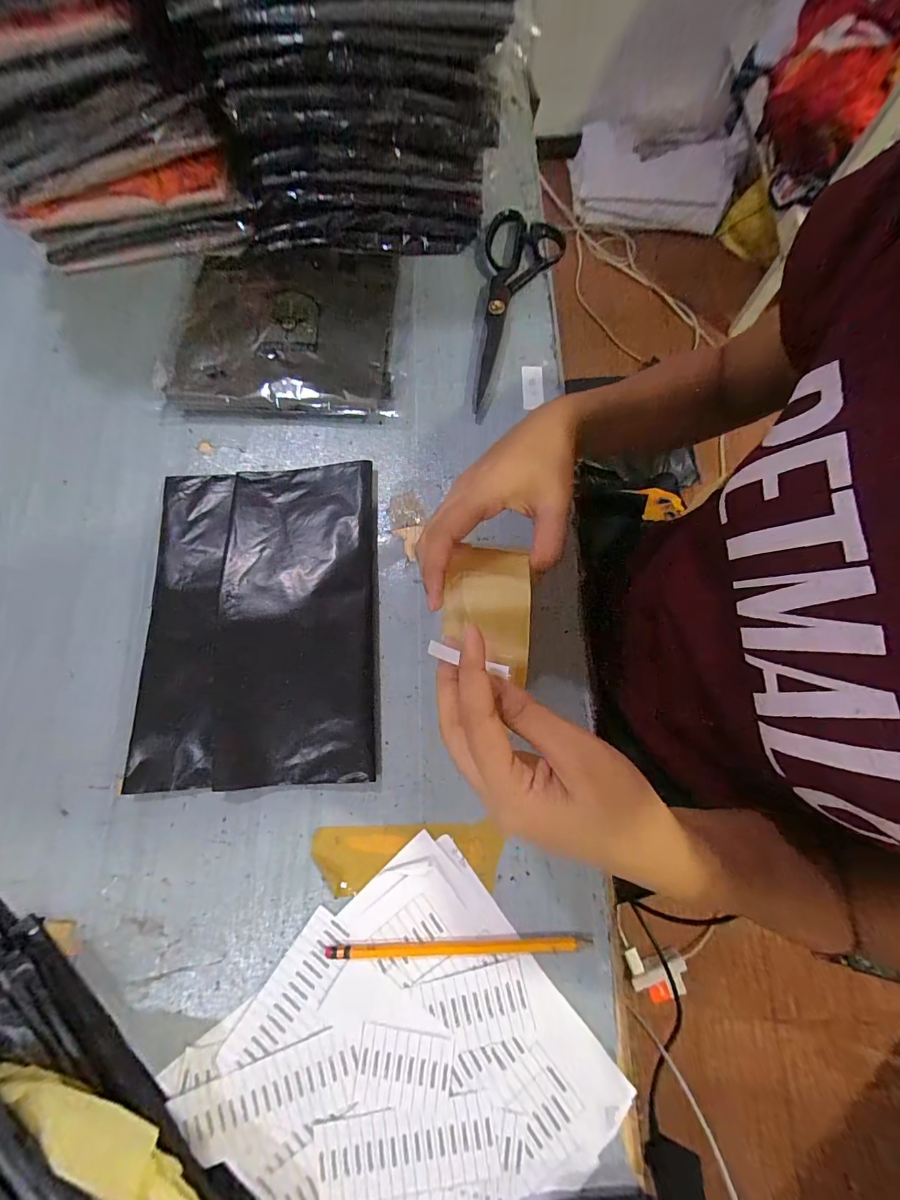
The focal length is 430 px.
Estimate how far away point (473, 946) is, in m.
0.304
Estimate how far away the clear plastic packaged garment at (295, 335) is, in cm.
44.5
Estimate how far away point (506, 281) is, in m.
0.434
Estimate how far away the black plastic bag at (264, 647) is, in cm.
36.8
